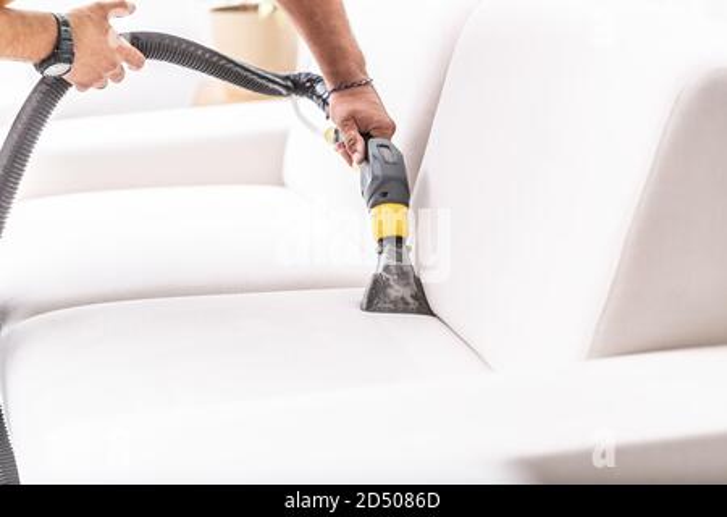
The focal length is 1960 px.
In terms of distance from the camera, does the black wristband at 351,86 exceed the point at 561,280? Answer yes or no.
Answer:
Yes
What's the spatial distance between the black wristband at 351,86 and the upholstery cleaning tool at 388,230?
Answer:
0.34 metres
Is the upholstery cleaning tool at 388,230 farther from the camera than the sofa armrest at 162,151, or is it the other way around?
Answer:
The sofa armrest
What distance is the point at 251,285 from the camera at?
Answer:
2.96 metres
Camera distance of the point at 689,58?
Answer:
2.20 metres
